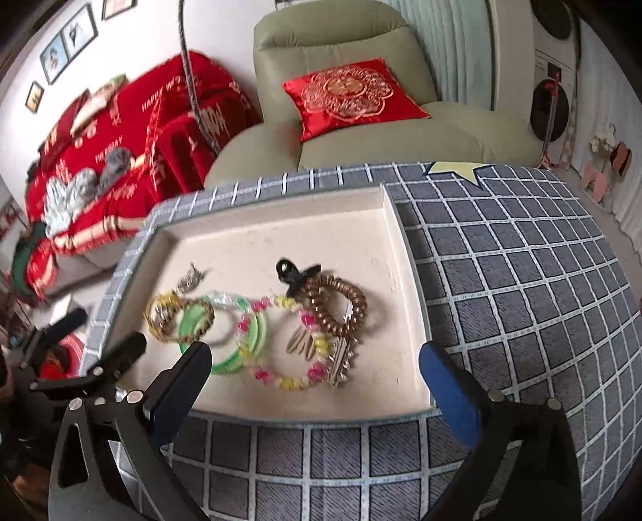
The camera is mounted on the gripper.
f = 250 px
I want the one farther from the camera, pixel x=502, y=192 or pixel x=295, y=433. Reply in plain English.
I think pixel x=502, y=192.
Please estimate how far pixel x=337, y=150 lies from pixel x=295, y=433. Reply in plain English.
approx 24 inches
What's the depth to pixel x=324, y=401? Reply in plain English.
Approximately 6 inches.
Distance between pixel x=231, y=471 and pixel x=414, y=285 please
Reply in plain English.
About 8 inches, straight-line.
What's the range from the camera to pixel x=337, y=150? Reply in plain English.
The camera is 22 inches from pixel x=337, y=150.
Which is nearest the camera out of pixel x=414, y=285 and pixel x=372, y=425? Reply in plain English.
Pixel x=372, y=425 is nearer the lens.
